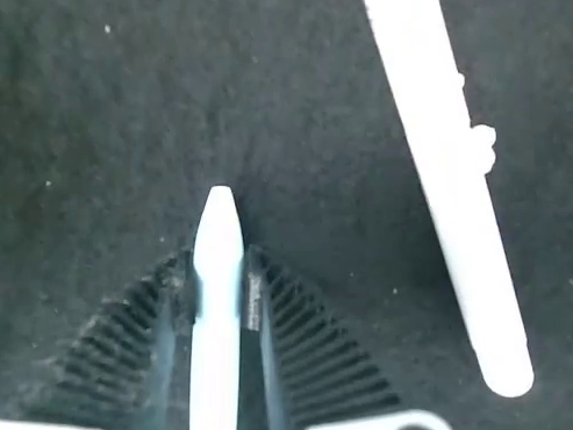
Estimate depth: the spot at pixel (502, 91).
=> 115 mm
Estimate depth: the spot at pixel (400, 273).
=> 132 mm
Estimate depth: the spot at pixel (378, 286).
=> 133 mm
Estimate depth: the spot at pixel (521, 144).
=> 121 mm
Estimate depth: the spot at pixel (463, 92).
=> 115 mm
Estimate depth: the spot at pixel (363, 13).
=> 108 mm
